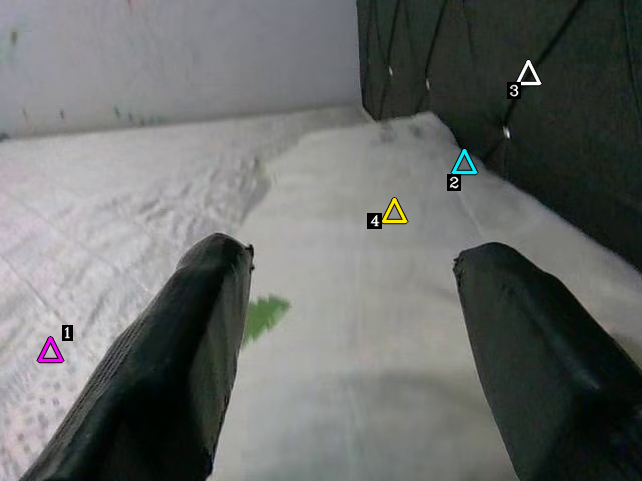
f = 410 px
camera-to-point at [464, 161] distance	40.3 cm.
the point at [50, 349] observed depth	45.1 cm.
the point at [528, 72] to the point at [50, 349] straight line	57.1 cm.
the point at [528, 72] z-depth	39.0 cm.
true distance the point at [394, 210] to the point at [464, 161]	12.4 cm.
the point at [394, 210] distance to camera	32.8 cm.
